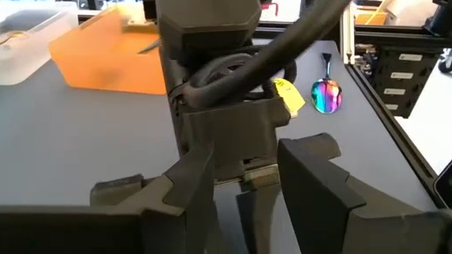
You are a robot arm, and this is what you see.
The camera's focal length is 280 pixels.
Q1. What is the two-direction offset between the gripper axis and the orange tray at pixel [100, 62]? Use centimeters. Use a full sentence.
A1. The in-plane displacement from the gripper axis to the orange tray at pixel [100, 62] amounts to 17.1 centimetres to the left and 2.5 centimetres down.

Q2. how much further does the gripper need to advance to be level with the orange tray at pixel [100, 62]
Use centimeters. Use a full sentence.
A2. Along where the gripper points, the separation between its tips and the orange tray at pixel [100, 62] is 27.4 centimetres.

